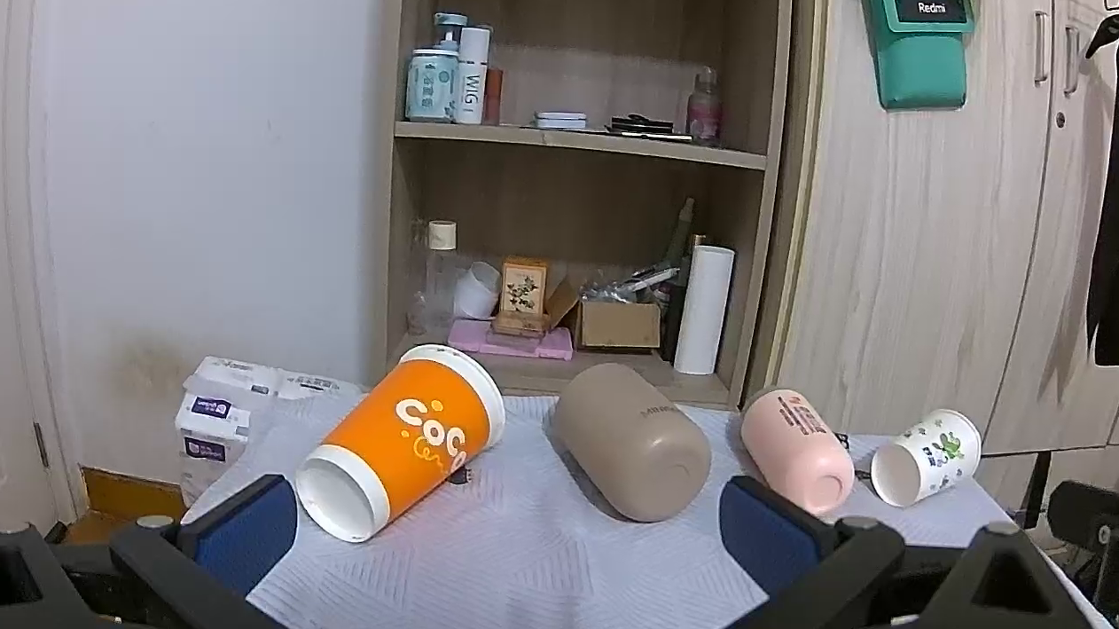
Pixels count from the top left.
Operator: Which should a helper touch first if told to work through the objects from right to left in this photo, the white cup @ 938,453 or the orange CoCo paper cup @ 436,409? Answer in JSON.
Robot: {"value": "the white cup"}
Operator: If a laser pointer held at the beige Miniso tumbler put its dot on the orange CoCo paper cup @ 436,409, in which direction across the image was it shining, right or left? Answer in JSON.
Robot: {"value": "left"}
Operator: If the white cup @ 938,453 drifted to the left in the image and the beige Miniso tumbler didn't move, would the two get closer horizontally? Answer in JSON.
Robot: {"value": "yes"}
